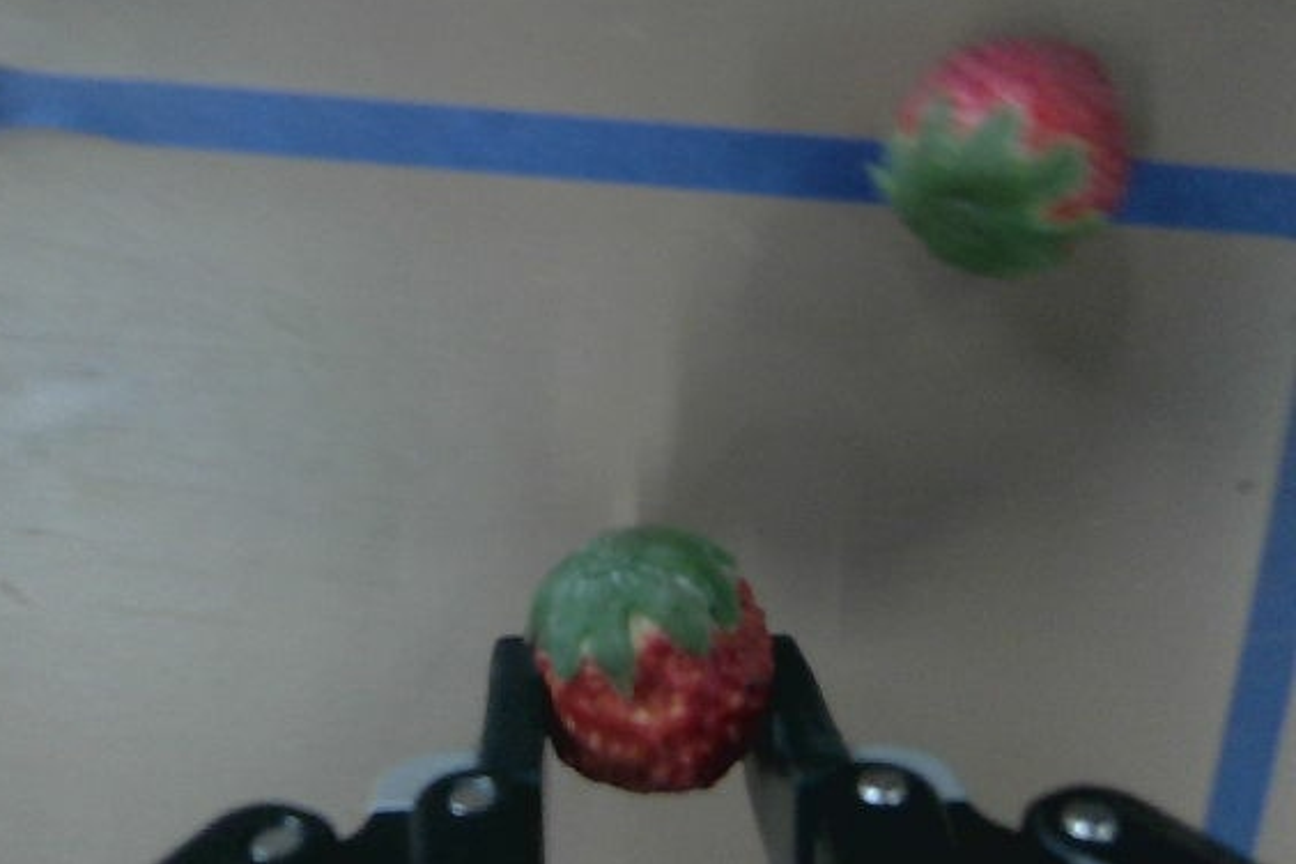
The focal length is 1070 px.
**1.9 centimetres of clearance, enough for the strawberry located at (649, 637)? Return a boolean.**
false

